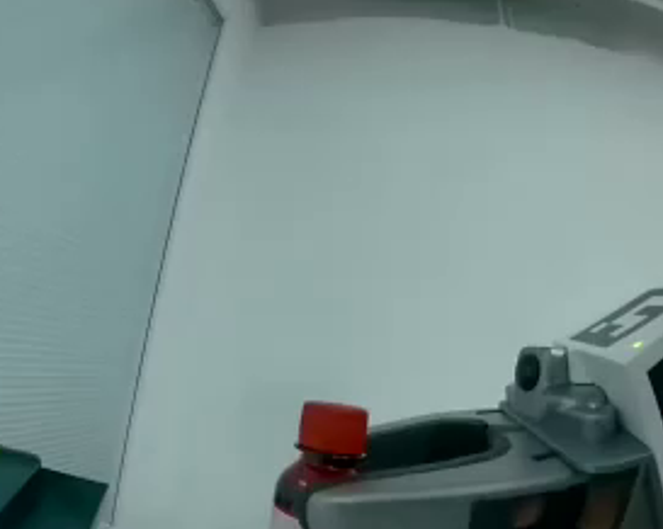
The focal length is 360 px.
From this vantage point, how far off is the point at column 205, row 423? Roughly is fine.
1019 mm
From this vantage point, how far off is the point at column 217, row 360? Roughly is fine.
1081 mm
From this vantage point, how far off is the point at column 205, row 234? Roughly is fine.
1224 mm
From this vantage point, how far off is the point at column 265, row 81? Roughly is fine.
1391 mm
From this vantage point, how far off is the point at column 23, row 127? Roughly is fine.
653 mm
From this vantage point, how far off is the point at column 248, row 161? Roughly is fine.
1291 mm
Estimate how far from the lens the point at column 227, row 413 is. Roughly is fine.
1024 mm
